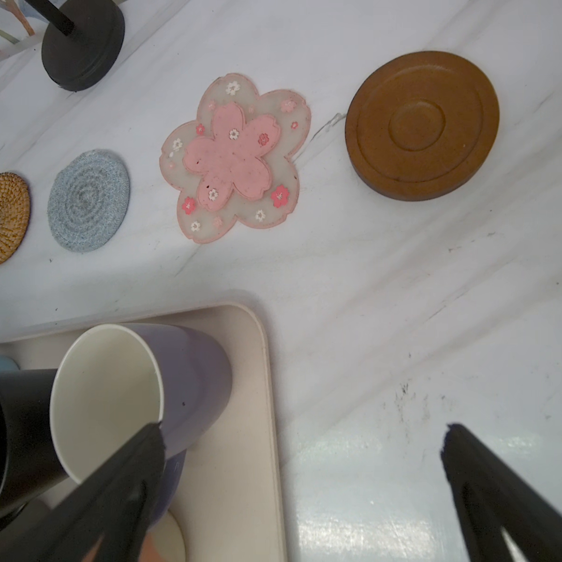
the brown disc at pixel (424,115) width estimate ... 0.108 m.
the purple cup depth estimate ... 0.250 m.
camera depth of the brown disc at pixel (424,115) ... 0.240 m.
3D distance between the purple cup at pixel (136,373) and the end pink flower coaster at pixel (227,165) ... 0.183 m.
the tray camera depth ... 0.241 m.
